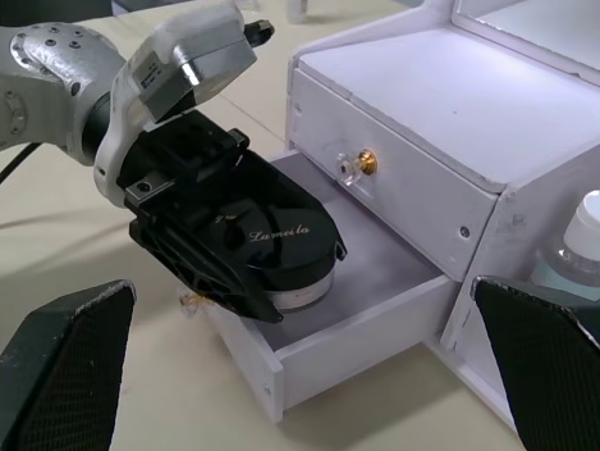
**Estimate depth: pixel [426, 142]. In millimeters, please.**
237 millimetres.

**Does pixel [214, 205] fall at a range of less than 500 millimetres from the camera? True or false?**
True.

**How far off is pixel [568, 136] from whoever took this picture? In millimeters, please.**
244 millimetres.

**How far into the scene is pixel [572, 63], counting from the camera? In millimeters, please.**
303 millimetres.

